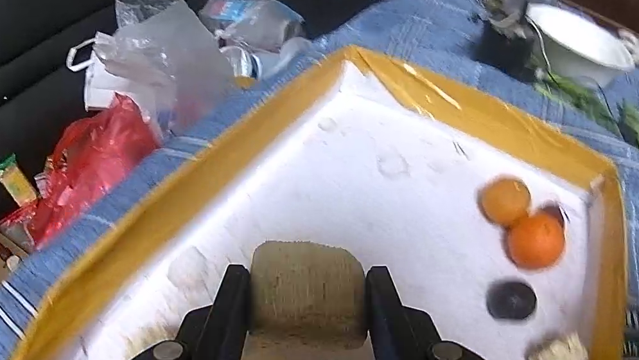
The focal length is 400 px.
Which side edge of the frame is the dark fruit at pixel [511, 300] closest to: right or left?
right
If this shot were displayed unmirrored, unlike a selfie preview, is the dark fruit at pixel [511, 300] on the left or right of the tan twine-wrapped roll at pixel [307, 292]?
right
